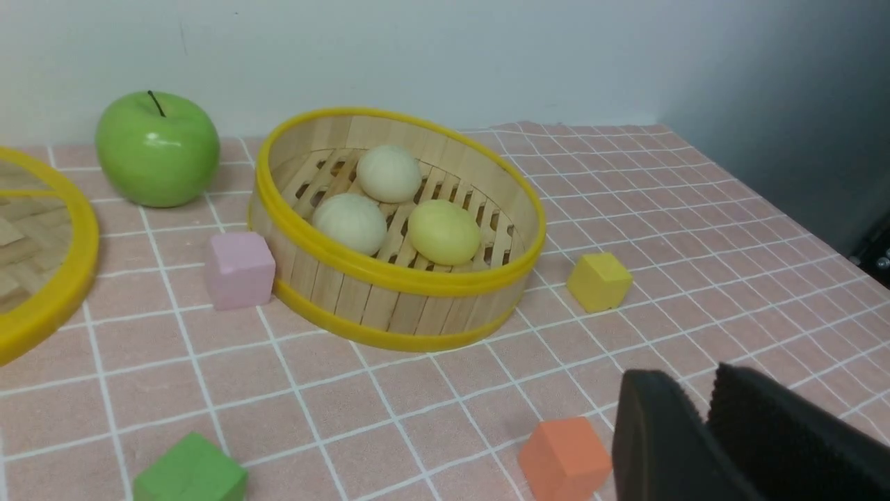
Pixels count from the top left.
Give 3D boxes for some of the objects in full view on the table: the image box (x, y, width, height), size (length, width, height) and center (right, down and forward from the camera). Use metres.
- purple block: [205, 232, 70, 78]; [0.037, 0.036, 0.035]; [-0.136, 0.016, 0.409] m

